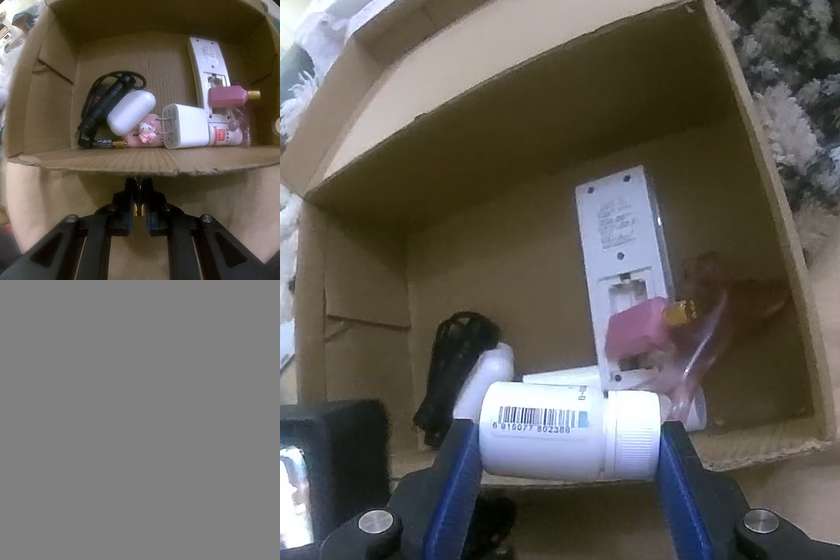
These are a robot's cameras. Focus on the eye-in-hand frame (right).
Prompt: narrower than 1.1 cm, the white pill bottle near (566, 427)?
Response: no

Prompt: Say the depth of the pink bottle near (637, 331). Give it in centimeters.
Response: I'd estimate 21.8 cm.

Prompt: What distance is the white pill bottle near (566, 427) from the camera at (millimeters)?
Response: 112 mm or so.

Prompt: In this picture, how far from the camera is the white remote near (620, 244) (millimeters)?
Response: 250 mm or so.

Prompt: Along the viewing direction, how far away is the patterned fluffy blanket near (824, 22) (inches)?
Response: Close to 8.9 in.

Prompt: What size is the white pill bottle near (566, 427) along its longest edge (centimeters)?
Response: Roughly 4.5 cm at its longest.

